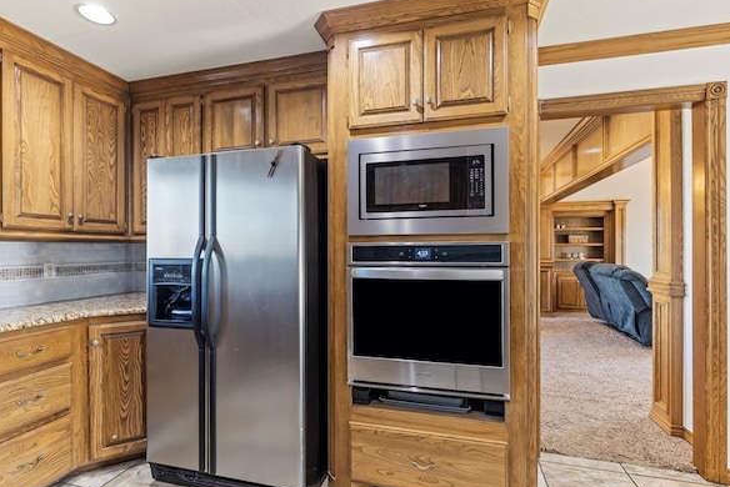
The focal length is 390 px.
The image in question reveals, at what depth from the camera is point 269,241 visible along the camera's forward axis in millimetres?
1897

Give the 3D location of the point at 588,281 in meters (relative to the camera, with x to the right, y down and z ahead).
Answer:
(3.50, 0.60, 6.20)

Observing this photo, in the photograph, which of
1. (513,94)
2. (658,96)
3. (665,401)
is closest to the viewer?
(513,94)

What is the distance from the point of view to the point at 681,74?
85.7 inches

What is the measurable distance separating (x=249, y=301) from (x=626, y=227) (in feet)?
27.2

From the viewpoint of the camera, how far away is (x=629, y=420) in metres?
2.89

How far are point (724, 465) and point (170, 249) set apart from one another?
10.3 ft

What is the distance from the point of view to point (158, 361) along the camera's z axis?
6.79 ft

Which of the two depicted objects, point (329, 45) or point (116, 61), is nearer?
point (329, 45)

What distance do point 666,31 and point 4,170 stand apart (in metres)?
3.62

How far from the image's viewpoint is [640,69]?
2226 mm

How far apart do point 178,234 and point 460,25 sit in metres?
1.74

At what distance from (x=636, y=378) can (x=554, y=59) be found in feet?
10.7

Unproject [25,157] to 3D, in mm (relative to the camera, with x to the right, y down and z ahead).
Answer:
(-1889, -476, 2151)

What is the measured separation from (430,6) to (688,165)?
199 cm

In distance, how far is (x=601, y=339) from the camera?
5561 millimetres

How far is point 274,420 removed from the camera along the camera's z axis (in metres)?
1.89

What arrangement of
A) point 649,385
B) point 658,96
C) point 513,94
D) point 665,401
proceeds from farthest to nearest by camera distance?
point 649,385, point 665,401, point 658,96, point 513,94

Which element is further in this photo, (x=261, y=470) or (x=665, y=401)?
(x=665, y=401)

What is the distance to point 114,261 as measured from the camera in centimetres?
300

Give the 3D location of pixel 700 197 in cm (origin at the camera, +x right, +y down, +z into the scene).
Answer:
(184, -25, 218)

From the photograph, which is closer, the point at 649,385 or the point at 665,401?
the point at 665,401

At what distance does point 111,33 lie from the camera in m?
2.13
